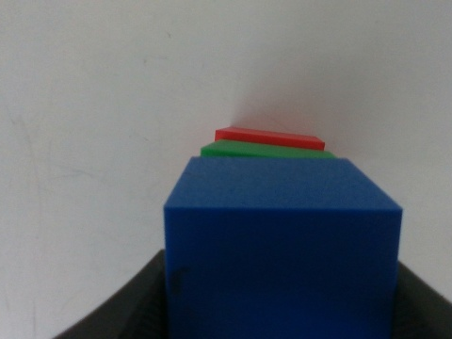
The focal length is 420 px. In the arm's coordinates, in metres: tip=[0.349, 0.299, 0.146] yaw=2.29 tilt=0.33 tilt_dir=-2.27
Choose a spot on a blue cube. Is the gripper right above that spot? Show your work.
Blue cube: at (280, 246)
Going straight down, the gripper lands at: (269, 286)
Error right in the image ≈ 0.002 m
Error up in the image ≈ 0.018 m
Image right, in the arm's axes = (cos(yaw), sin(yaw)) = (cos(2.29), sin(2.29)) = (-0.659, 0.752)
Image up, in the arm's axes = (-sin(yaw), cos(yaw)) = (-0.752, -0.659)
Move = error right × image right + error up × image up = 0.002 × (-0.659, 0.752) + 0.018 × (-0.752, -0.659) = (-0.015, -0.010) m
Target = tip + move = (0.349, 0.299) + (-0.015, -0.010) = (0.334, 0.289) m
Length of the move = √((-0.015)² + (-0.010)²) = 0.018 m
Lined up (within 0.02 m)? 0.018 < 0.02, so yes
